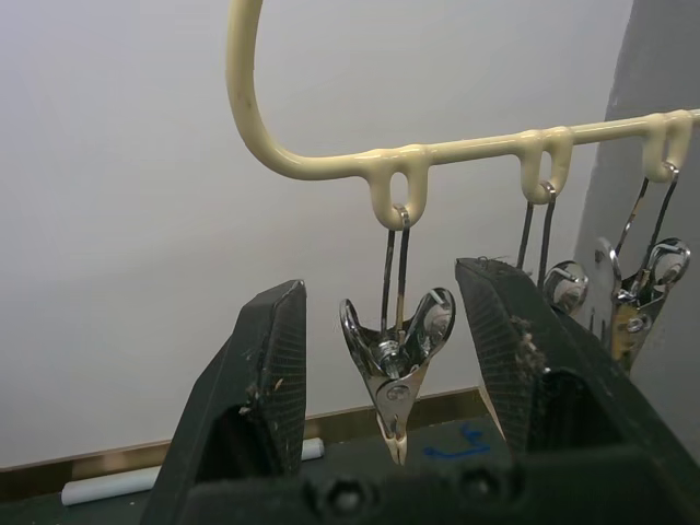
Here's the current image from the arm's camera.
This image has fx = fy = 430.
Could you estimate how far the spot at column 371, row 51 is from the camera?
Roughly 57.1 centimetres.
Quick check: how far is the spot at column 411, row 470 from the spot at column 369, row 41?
My estimate is 60.1 centimetres.
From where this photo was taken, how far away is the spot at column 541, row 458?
5.3 centimetres from the camera.
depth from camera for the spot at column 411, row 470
5.4 centimetres or so.
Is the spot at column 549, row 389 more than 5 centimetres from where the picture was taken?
Yep.
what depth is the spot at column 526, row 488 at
About 5.0 centimetres.
